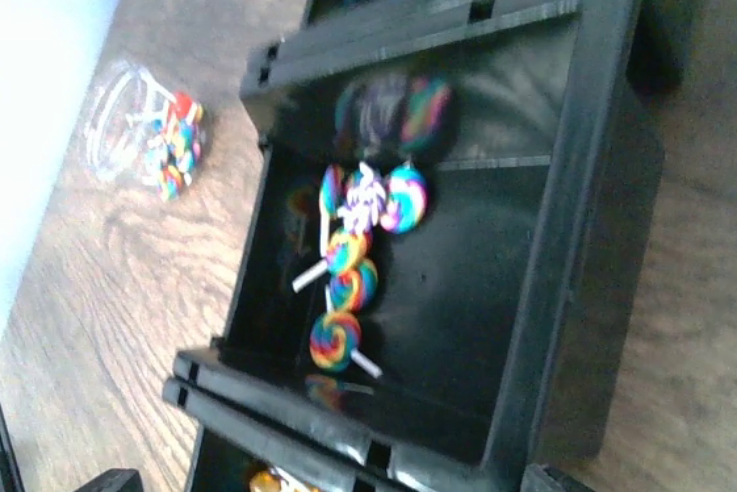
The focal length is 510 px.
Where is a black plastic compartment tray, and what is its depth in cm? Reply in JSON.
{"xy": [497, 322], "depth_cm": 19.0}
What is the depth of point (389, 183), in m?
0.226
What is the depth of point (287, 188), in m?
0.247
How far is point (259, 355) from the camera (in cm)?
24.2
